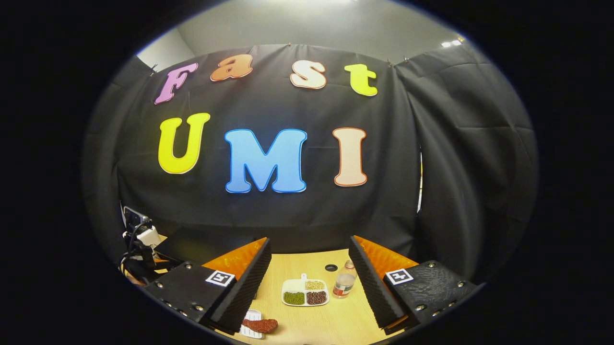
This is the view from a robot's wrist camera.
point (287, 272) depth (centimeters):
50.0
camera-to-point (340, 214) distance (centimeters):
68.3
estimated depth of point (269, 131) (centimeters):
60.1
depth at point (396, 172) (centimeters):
69.2
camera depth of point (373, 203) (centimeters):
71.2
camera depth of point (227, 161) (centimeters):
57.6
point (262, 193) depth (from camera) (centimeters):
62.0
